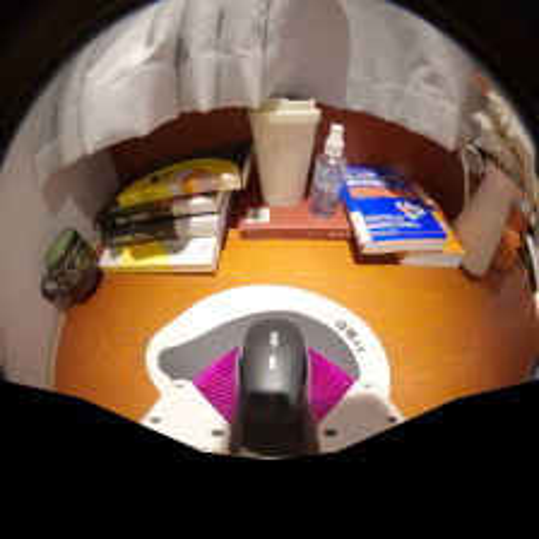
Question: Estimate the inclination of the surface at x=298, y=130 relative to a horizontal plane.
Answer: 81 degrees

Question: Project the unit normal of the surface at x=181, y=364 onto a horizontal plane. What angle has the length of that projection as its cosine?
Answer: 89 degrees

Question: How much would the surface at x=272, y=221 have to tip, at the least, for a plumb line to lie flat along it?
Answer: 86 degrees

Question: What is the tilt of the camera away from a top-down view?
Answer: 37 degrees

